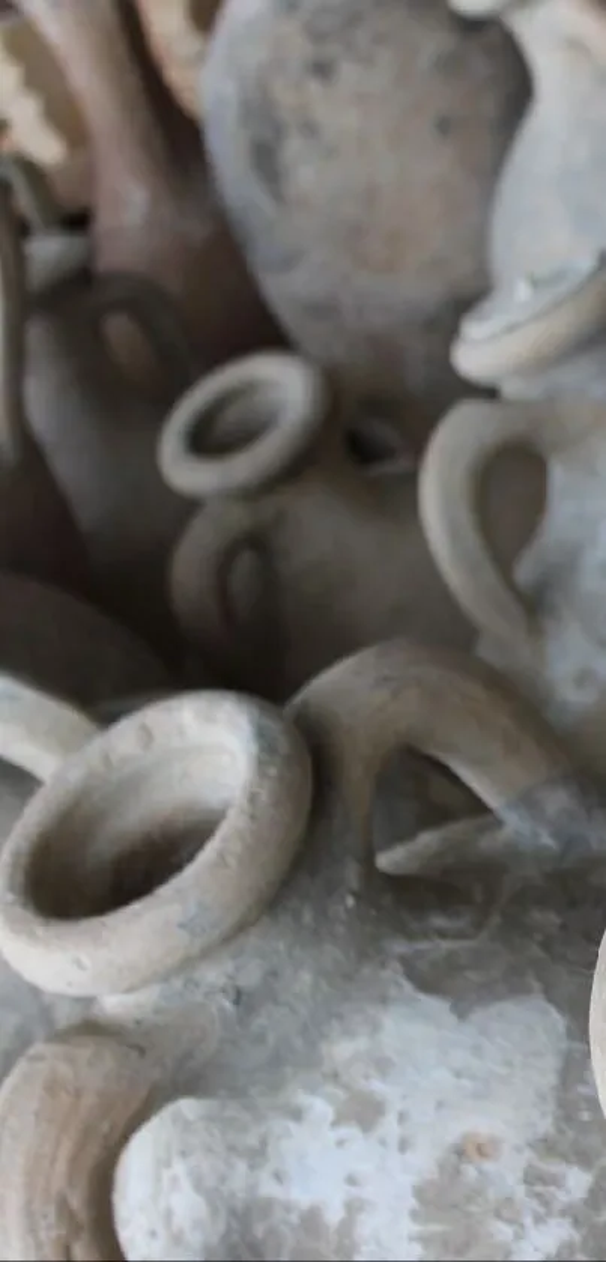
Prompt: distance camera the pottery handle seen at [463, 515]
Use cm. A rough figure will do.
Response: 97

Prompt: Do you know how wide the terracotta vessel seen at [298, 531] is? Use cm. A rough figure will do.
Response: 20

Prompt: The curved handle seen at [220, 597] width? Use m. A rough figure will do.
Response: 0.05

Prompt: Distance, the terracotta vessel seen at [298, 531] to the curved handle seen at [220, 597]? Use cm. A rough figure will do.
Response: 5

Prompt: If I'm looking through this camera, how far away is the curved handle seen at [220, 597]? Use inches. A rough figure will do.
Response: 44

